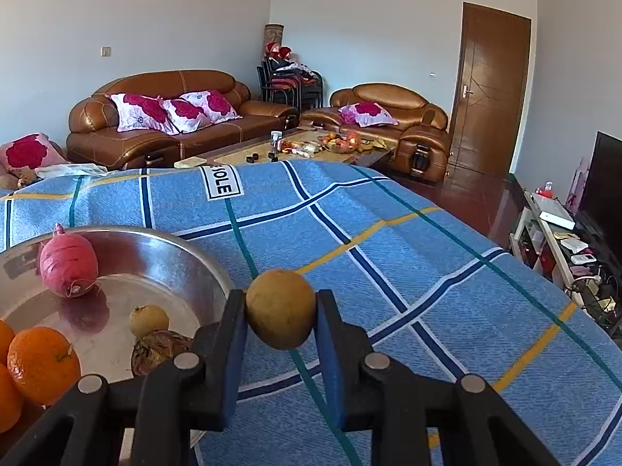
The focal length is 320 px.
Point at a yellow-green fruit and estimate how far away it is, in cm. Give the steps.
Position in the image: (278, 299)
Endpoints: (281, 269), (281, 349)
Size in the image = 349 - 269 = 80 px
Physical size: about 2.9 cm
Depth = focal length * physical size / size in the image = 320 * 2.9 / 80 = 11.6 cm
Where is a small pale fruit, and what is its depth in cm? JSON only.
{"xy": [150, 318], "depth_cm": 19.3}
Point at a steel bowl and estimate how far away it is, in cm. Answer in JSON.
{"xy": [144, 266], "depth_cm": 25.1}
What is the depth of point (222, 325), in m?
0.10
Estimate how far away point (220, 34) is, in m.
3.31
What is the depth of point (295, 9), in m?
3.74
